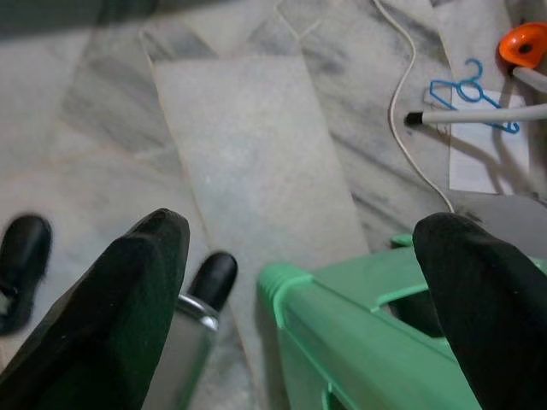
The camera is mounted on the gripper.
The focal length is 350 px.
What's the z-distance of the spot at (x=87, y=228) from the camera?
about 59.7 cm

Along the viewing direction, how far away is the spot at (x=394, y=42)?
about 73.7 cm

Pick the nearer of the spot at (x=515, y=190) and the spot at (x=258, y=395).
the spot at (x=258, y=395)

I want to know how far the spot at (x=370, y=251) is from the camera.
about 69.5 cm

Depth to the spot at (x=365, y=181), please.
about 70.4 cm

distance the spot at (x=365, y=181) and the spot at (x=87, y=228)
about 52.6 cm

What's the z-distance of the spot at (x=132, y=298) from the camera?
about 6.3 cm

